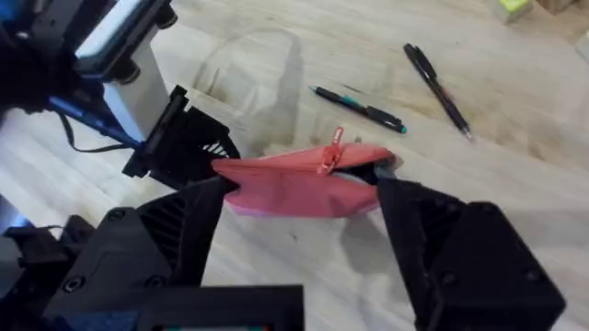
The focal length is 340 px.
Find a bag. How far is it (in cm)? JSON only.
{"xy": [314, 183], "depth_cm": 36.1}
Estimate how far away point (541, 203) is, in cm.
35.5
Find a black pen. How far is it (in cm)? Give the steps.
Location: (416, 55)
Endpoints: (409, 44), (470, 140)
Apparent size = √((470 − 409)² + (140 − 44)²) = 114 px
Actual size ≈ 14.1 cm
Distance from the camera = focal length × actual size / apparent size = 340 × 14.1 / 114 = 42.1 cm
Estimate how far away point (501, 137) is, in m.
0.377
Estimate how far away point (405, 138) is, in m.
0.414
